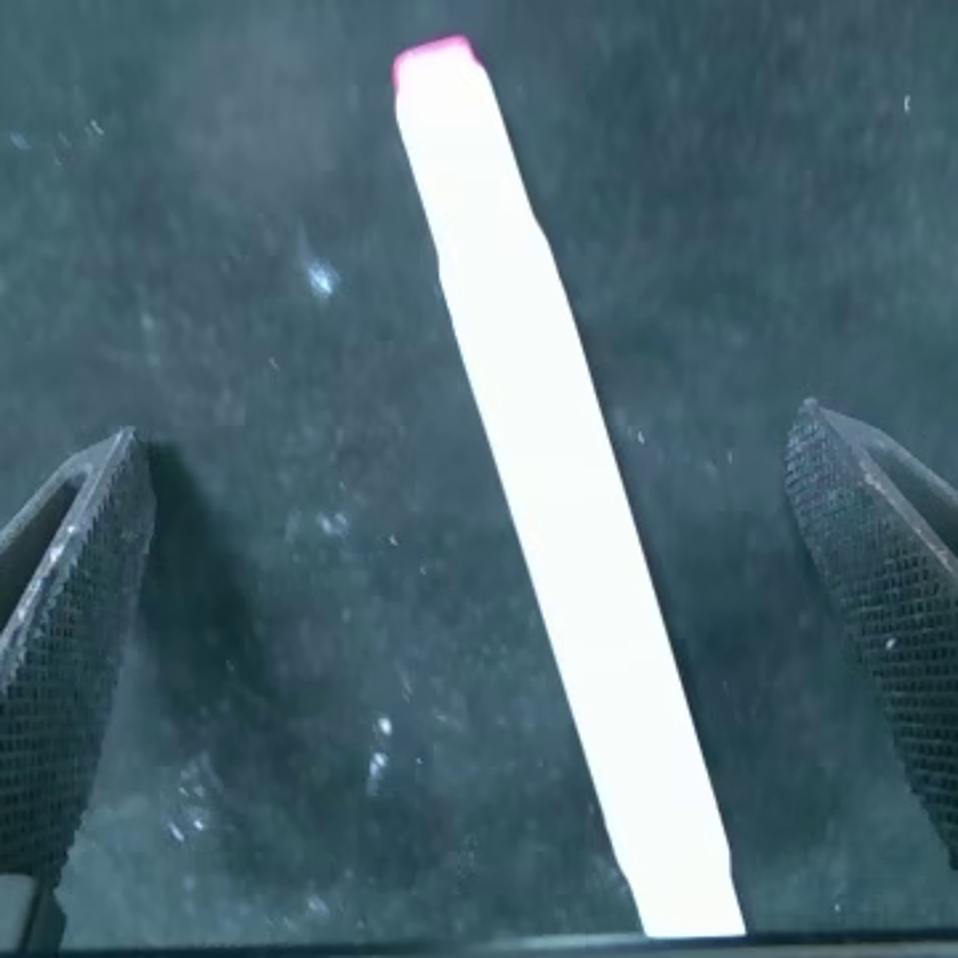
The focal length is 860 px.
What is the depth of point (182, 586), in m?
0.13
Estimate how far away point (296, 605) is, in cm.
13.0
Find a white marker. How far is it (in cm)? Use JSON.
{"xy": [554, 506], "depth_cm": 12.4}
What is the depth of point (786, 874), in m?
0.14
